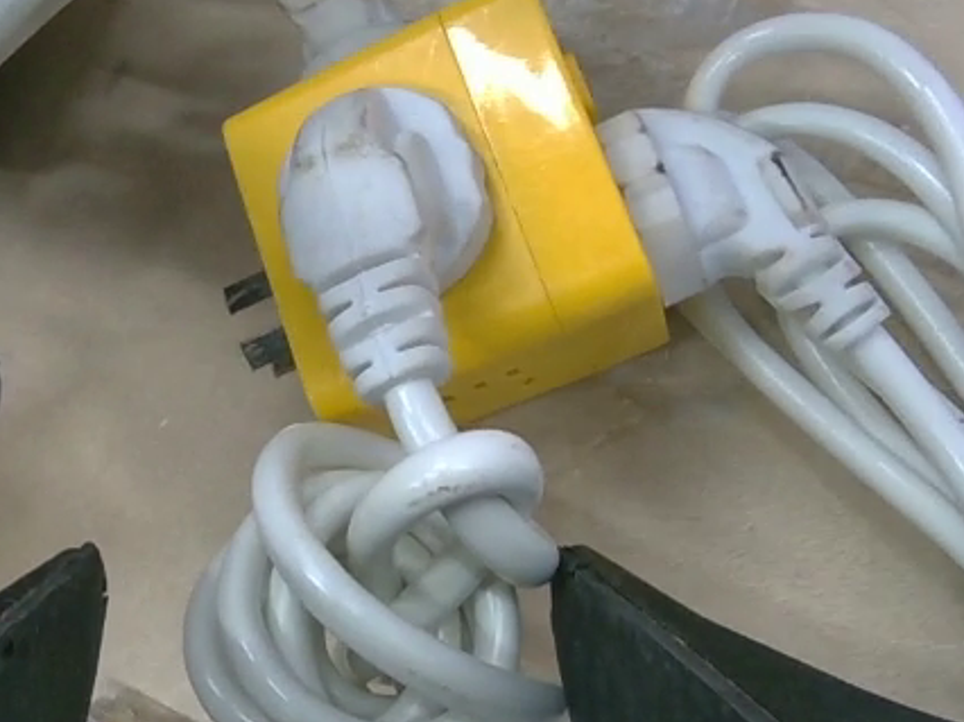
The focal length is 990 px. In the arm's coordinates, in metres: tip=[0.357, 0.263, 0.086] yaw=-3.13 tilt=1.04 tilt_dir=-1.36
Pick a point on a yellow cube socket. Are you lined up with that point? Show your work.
Yellow cube socket: pixel (557, 313)
Where the gripper would land if lowered straight down: (326, 574)
Offset right in the image ~ 0.035 m
Offset up in the image ~ 0.039 m
Image right, in the arm's axes = (cos(yaw), sin(yaw)) = (cos(-3.13), sin(-3.13)) = (-1.000, -0.012)
Image up, in the arm's axes = (-sin(yaw), cos(yaw)) = (0.012, -1.000)
Move = offset right * image right + offset up * image up = 0.035 * (-1.000, -0.012) + 0.039 * (0.012, -1.000) = (-0.035, -0.039) m
Target = tip + move = (0.357, 0.263) + (-0.035, -0.039) = (0.322, 0.224) m
Length of the move = sqrt((-0.035)**2 + (-0.039)**2) = 0.052 m
Lined up (within 0.02 m)? 0.052 >= 0.02, so no
